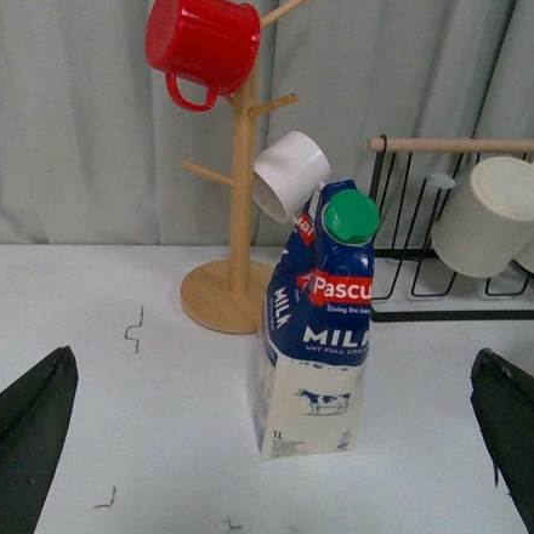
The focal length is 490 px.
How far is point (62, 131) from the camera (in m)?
0.52
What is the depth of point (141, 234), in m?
0.62
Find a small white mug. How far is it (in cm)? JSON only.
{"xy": [291, 166], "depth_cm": 46.6}
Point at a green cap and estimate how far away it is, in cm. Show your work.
Position in the image: (351, 219)
Opposite edges: (324, 216), (379, 216)
Span in the image = 379 - 324 = 55 px
True span ≈ 3.2 cm
Depth = focal length * true span / span in the image = 490 * 3.2 / 55 = 28.5 cm
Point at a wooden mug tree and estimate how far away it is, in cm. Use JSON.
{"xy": [222, 294], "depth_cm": 52.6}
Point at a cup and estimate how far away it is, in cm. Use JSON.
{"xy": [203, 37], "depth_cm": 35.5}
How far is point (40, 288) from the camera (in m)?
0.56
